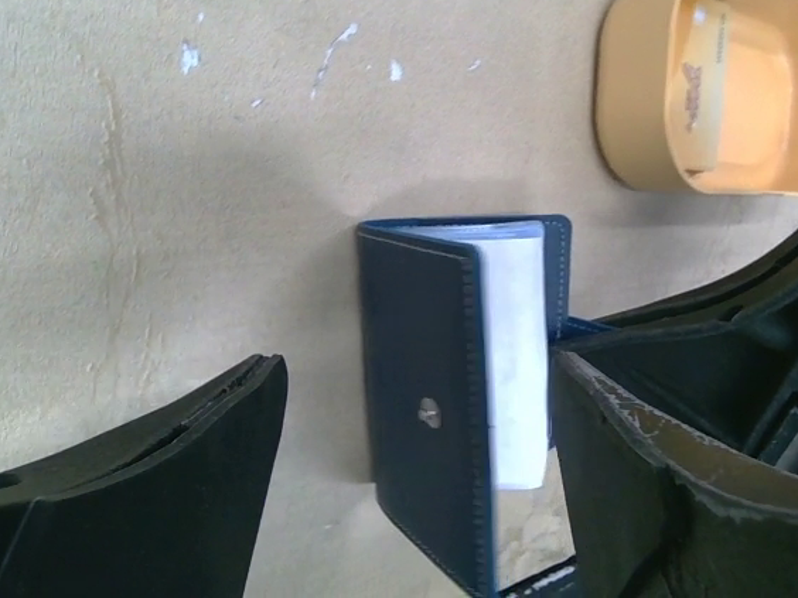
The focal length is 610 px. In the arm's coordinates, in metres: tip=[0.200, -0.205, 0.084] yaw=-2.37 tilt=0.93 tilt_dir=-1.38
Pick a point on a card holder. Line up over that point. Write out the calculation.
Card holder: at (423, 311)
Where the gripper would land: (294, 321)
Error right in the picture ≈ 0.023 m
Error up in the picture ≈ 0.007 m
Picture right, in the arm's axes = (cos(yaw), sin(yaw)) = (cos(-2.37), sin(-2.37)) = (-0.717, -0.697)
Picture up, in the arm's axes = (-sin(yaw), cos(yaw)) = (0.697, -0.717)
Move = error right × picture right + error up × picture up = 0.023 × (-0.717, -0.697) + 0.007 × (0.697, -0.717) = (-0.012, -0.021) m
Goal = tip + move = (0.200, -0.205) + (-0.012, -0.021) = (0.188, -0.226) m
Length of the move = √((-0.012)² + (-0.021)²) = 0.024 m
Lined up before the move (within 0.02 m)? 0.024 ≥ 0.02, so no
